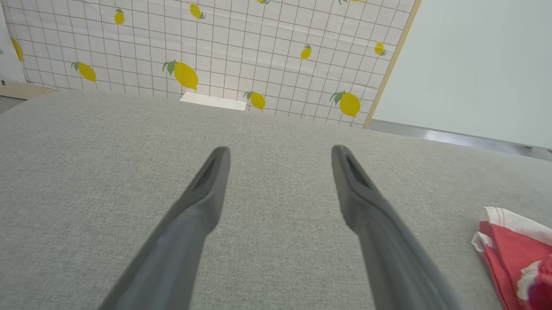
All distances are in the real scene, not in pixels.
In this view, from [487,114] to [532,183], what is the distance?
39.51 inches

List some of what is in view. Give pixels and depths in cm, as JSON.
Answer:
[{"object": "lemon-print wall", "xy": [197, 35], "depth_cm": 77.0}]

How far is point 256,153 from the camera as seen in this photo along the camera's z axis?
30.5cm

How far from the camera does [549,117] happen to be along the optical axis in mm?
1183

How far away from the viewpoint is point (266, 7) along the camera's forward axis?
0.726 meters

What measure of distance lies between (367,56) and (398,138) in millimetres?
491

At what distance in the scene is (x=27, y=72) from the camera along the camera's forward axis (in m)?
0.828

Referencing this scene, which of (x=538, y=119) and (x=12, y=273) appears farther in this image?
(x=538, y=119)

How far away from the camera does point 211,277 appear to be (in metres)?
0.183

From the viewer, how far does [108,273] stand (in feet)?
0.565

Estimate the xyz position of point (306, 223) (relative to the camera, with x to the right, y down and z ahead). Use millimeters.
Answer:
(28, 61, 235)

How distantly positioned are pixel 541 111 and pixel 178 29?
161.8 centimetres

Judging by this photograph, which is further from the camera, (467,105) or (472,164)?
(467,105)

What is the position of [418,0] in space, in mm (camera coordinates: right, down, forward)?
(426, -462, 728)

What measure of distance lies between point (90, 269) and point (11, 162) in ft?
0.531

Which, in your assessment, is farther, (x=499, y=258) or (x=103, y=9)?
(x=103, y=9)

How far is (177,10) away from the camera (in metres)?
0.724

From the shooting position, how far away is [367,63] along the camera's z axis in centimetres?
83.3
